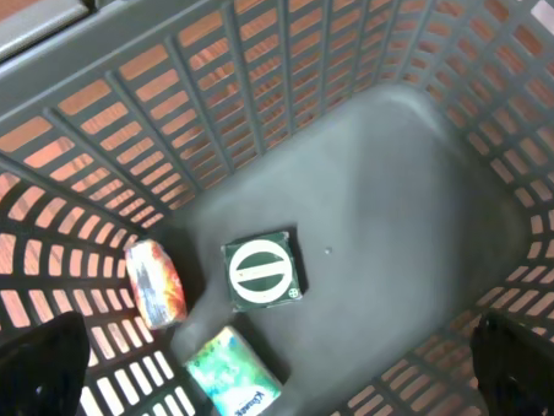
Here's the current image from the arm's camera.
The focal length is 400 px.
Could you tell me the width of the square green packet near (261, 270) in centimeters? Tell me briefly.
6 cm wide.
